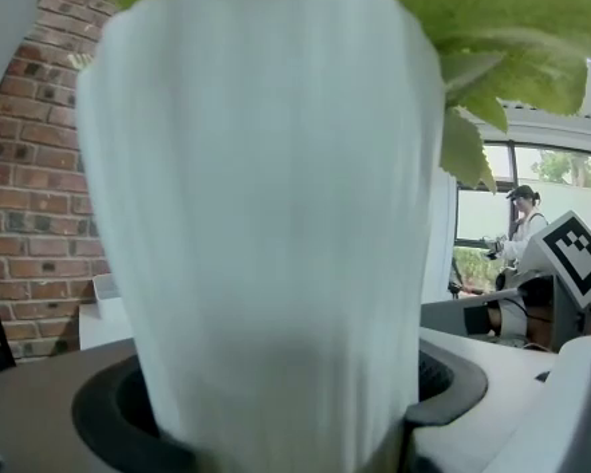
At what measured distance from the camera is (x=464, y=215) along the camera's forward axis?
93.67 inches

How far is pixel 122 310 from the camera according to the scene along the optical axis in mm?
413

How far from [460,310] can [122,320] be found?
66.0cm

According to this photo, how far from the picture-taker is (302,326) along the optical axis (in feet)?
0.22

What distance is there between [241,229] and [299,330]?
3.9cm

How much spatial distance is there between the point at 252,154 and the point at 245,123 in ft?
0.03

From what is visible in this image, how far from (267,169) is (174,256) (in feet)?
0.14

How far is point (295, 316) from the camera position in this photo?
0.216 feet

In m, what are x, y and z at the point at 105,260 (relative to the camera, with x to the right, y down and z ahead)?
(-0.567, 0.074, 0.464)

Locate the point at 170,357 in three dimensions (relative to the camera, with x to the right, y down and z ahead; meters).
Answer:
(-0.045, 0.044, 0.060)

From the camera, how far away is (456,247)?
2.41 metres

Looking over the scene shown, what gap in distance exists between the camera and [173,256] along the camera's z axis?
61 millimetres

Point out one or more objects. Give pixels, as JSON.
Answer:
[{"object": "white ribbed vase", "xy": [272, 231]}]

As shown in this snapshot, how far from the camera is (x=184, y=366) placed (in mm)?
60

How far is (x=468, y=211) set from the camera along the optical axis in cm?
237.0
